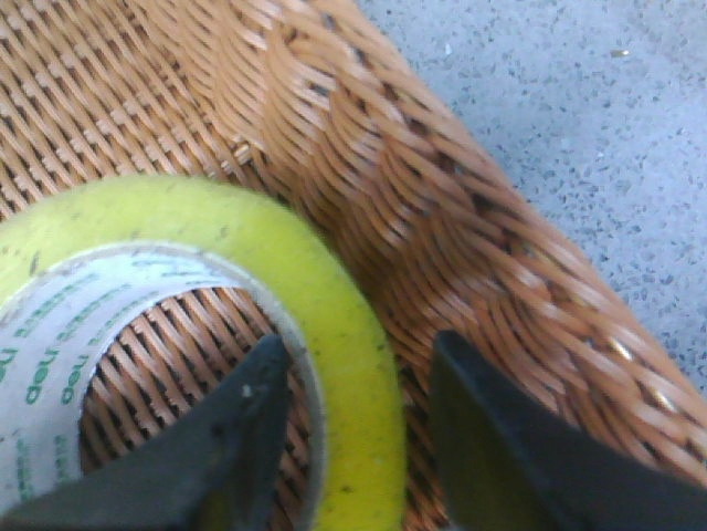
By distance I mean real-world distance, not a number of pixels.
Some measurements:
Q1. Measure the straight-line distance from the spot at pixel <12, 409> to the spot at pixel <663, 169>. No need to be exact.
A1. ~8 inches

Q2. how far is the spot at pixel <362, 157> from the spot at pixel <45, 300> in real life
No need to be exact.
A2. ~3 inches

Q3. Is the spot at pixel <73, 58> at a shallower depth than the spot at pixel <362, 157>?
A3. nope

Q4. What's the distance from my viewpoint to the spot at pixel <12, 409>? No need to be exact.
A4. ~5 inches

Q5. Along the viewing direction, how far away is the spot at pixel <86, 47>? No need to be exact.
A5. ~7 inches

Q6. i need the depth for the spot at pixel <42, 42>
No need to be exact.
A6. ~7 inches

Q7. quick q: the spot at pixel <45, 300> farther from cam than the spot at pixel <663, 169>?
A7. nope

